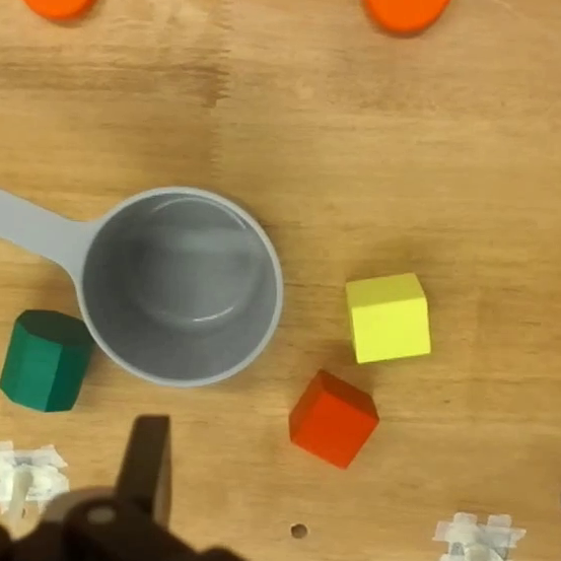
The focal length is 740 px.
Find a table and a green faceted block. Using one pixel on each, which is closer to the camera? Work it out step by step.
Table: pixel (382, 486), depth ≈ 40.3 cm
Green faceted block: pixel (46, 362), depth ≈ 34.6 cm
Compare the depths: 34.6 < 40.3
Answer: green faceted block
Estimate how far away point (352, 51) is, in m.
0.328
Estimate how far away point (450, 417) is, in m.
0.387
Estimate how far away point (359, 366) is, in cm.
38.0
